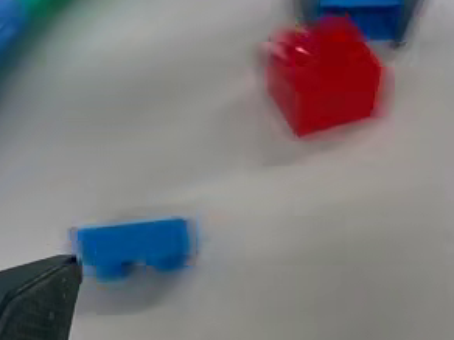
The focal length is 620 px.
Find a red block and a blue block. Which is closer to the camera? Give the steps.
Red block: at (324, 70), depth ~ 20.3 cm
Blue block: at (160, 244), depth ~ 16.9 cm
Compare the depths: 16.9 < 20.3
Closer to the camera: blue block
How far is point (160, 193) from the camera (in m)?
0.20
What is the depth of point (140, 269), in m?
0.18
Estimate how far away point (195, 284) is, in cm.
17.8
